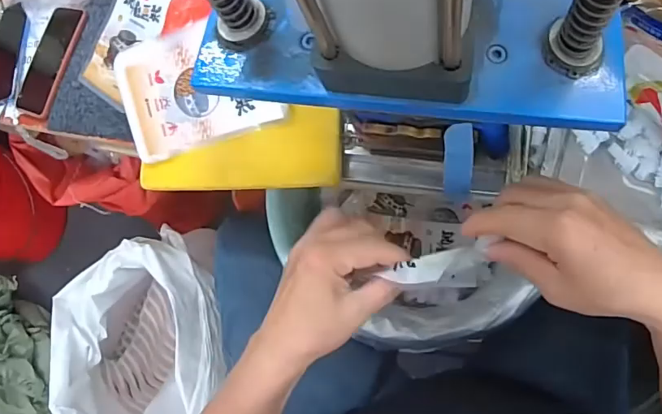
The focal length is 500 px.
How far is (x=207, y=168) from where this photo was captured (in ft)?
1.578

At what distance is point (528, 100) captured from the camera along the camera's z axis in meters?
0.227

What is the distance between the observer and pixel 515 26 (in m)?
0.232

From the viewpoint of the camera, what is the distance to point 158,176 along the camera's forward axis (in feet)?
1.626

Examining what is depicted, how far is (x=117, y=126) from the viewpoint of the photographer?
549 mm

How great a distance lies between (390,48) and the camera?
20.2cm

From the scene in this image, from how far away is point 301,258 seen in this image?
33.1 centimetres

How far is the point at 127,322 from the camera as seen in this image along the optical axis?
1.104 metres

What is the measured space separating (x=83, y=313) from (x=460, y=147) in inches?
28.58

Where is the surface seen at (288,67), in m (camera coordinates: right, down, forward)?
(-0.023, -0.071, 0.252)

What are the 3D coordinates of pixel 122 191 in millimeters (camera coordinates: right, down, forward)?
(-363, -13, 819)

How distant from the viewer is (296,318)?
326mm

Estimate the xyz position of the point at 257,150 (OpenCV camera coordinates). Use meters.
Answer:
(-0.071, -0.053, 0.475)

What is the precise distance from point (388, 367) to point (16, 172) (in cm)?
105.0
